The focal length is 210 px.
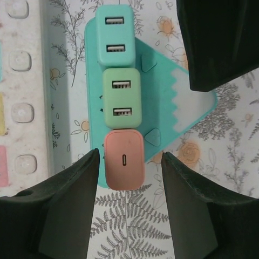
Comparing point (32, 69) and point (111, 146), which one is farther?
point (32, 69)

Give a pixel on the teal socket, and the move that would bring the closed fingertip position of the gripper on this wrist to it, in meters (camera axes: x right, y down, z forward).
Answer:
(161, 97), offset (0.028, -0.047, 0.040)

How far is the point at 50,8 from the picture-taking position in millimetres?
202

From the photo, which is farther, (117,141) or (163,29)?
(163,29)

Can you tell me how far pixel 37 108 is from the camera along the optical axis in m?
0.176

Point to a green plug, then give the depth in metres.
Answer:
(122,98), 0.141 metres

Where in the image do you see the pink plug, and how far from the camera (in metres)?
[124,160], 0.146 metres

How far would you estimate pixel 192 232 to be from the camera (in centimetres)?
7.1

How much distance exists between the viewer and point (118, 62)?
14.0cm

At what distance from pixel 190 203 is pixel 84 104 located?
6.39 inches

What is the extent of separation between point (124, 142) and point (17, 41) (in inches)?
4.72

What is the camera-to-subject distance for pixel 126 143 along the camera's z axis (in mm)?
146

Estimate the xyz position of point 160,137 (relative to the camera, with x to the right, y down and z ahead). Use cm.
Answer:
(2.7, 0.7, 19.1)

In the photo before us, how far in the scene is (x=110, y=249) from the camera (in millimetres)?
226

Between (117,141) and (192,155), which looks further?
(192,155)

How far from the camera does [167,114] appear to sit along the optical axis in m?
0.190

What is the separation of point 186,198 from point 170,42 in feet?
0.640

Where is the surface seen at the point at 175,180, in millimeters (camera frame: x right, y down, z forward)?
(22, 24, 99)

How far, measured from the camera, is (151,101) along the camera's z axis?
0.621 ft

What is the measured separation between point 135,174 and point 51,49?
5.72 inches
